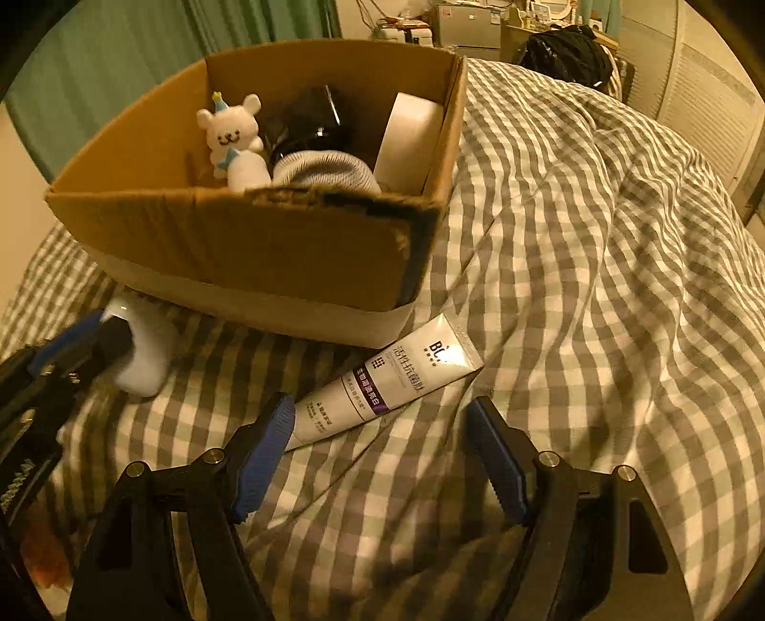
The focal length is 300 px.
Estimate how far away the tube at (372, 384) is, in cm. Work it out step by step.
Actual size: about 2.6 cm
Edge pixels: (363, 365), (387, 412)
Size in pixels = sqrt((387 - 363)^2 + (412 - 365)^2) = 53 px
Distance from the camera = focal length * actual size / size in pixels = 300 * 2.6 / 53 = 14.7 cm
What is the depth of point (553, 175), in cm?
18.6
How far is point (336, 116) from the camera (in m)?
0.175
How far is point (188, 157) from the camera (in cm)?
19.1
